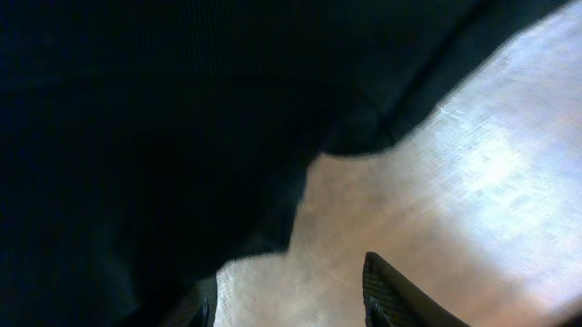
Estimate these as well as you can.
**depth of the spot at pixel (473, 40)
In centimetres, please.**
8.5 centimetres.

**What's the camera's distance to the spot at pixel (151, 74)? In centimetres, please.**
7.4 centimetres.

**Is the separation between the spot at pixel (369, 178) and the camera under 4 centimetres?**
No.

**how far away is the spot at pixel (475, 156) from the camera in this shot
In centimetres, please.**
10.5 centimetres.

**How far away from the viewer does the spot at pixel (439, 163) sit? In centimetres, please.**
10.3 centimetres.

